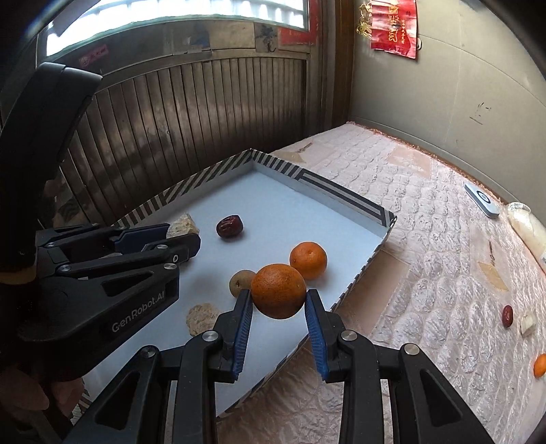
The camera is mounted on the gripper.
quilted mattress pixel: (426, 218)
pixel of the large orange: (278, 290)
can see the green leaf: False
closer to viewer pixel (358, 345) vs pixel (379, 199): Pixel (358, 345)
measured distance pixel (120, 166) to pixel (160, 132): 9 cm
